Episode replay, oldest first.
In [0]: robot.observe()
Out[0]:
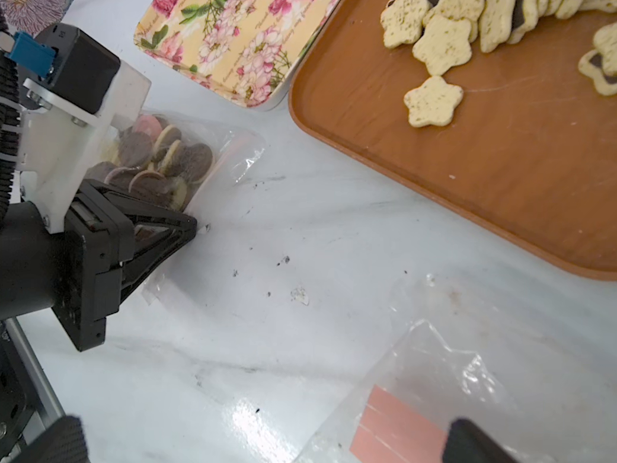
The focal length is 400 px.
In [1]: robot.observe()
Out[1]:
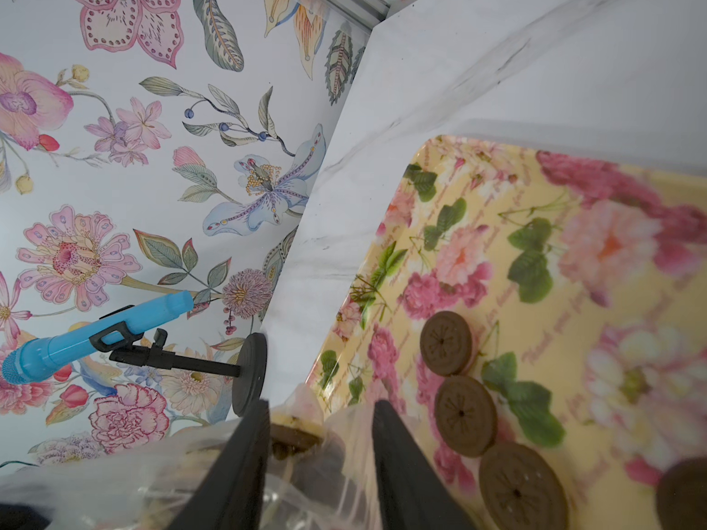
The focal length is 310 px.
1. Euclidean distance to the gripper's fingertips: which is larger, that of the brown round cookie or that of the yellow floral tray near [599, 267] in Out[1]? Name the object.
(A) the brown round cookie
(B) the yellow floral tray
(B)
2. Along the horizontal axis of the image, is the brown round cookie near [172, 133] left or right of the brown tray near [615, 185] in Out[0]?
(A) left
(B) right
(A)
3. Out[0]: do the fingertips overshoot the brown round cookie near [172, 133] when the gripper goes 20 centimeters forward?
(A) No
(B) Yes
(A)
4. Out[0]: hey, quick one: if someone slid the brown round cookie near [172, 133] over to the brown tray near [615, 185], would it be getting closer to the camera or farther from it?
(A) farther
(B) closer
(B)
